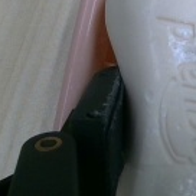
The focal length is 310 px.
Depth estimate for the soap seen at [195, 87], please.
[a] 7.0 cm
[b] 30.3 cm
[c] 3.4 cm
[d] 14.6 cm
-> a
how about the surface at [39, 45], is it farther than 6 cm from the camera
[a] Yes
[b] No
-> a
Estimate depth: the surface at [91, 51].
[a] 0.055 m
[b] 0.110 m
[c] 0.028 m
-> b
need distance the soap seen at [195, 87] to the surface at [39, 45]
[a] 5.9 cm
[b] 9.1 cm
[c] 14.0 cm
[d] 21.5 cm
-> b
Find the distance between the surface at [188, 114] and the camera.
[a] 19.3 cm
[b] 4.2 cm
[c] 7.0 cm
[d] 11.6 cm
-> c
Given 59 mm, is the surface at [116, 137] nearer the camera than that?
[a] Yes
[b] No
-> b
